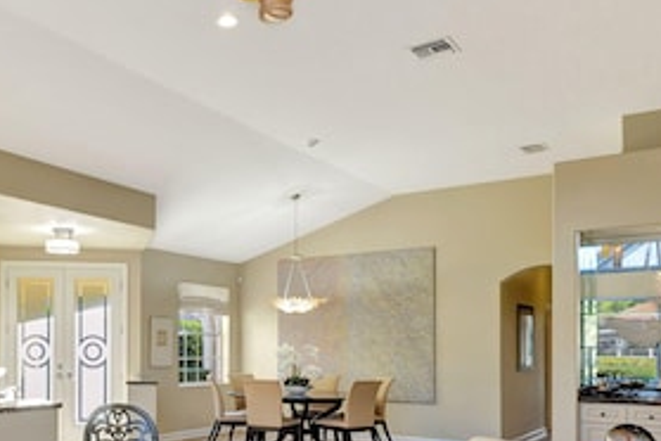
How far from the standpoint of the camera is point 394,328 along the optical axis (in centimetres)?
911

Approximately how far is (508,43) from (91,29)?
8.72 feet

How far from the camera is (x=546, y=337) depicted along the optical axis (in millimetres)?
10691

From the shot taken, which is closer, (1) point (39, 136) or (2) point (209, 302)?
(1) point (39, 136)

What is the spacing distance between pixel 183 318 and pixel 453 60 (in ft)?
17.3

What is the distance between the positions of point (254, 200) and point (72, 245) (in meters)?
2.50

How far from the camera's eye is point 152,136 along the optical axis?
5.55m

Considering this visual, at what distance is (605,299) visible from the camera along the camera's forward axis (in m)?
6.17

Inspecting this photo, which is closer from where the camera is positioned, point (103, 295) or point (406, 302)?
point (103, 295)

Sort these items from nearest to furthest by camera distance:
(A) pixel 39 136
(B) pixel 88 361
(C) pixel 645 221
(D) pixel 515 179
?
(A) pixel 39 136 → (C) pixel 645 221 → (B) pixel 88 361 → (D) pixel 515 179

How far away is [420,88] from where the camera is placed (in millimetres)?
5442

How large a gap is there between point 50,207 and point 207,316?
4205mm

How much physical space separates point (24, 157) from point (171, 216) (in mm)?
2311

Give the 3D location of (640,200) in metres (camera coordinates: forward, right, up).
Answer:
(6.01, 2.34, 0.08)

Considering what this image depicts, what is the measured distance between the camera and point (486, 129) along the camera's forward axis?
6.61 meters

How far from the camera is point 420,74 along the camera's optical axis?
515 centimetres

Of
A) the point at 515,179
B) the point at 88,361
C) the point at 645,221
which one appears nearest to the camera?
the point at 645,221

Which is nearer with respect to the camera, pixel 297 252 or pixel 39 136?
pixel 39 136

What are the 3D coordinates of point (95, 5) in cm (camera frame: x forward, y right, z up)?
(367, -135, 121)

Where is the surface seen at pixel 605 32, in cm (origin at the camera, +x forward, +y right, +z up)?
(469, 155, 107)

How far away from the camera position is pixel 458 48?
4772mm

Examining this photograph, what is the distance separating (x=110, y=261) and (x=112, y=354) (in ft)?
3.80

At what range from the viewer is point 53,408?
12.2 ft
